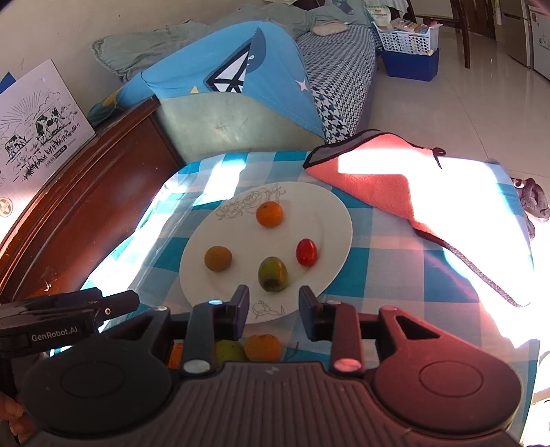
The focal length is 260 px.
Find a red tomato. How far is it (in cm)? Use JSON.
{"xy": [306, 250], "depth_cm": 24.4}
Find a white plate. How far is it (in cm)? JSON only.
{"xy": [316, 215], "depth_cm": 29.2}
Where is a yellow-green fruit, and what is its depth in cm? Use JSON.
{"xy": [272, 272], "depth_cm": 23.0}
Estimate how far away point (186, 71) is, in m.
0.364
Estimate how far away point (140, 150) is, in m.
0.436
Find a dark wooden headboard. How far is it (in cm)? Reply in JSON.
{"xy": [94, 202], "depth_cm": 36.0}
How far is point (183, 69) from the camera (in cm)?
36.3
